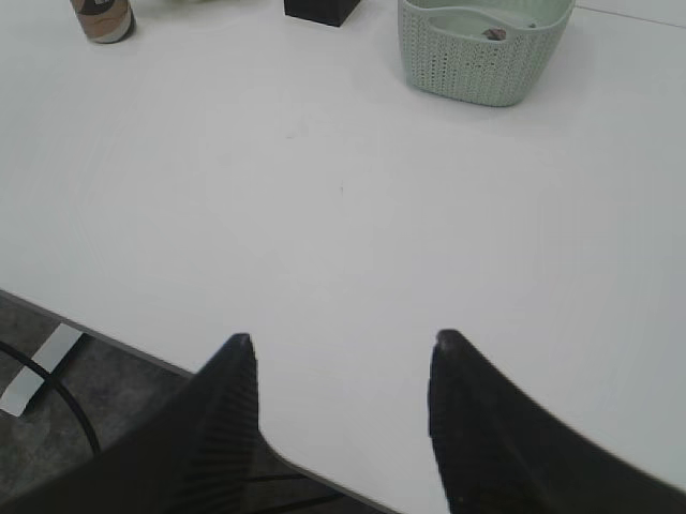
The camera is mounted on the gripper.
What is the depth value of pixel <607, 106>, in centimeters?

51.0 centimeters.

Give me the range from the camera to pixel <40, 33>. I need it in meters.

0.611 meters.

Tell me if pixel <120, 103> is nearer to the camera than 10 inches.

No.

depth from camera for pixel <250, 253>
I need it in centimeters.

41.3 centimeters.

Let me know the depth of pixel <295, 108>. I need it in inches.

20.5 inches.

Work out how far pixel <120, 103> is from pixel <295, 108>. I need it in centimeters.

17.6 centimeters.

